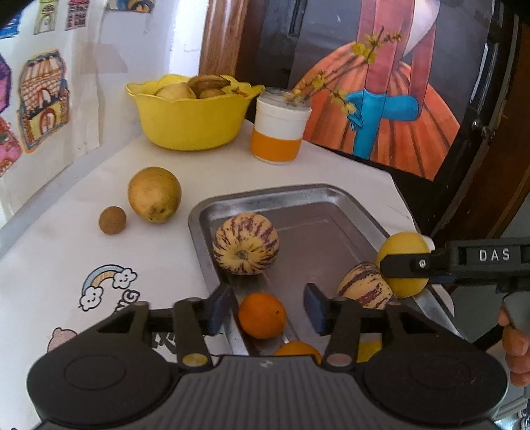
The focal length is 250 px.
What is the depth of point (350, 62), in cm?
51.7
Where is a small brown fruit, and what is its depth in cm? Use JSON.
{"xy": [113, 218], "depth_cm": 19.6}
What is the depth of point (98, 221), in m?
0.194
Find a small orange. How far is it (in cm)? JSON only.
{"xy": [262, 315], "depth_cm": 15.2}
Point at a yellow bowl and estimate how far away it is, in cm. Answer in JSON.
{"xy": [183, 124], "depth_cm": 28.6}
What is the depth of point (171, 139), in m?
0.307
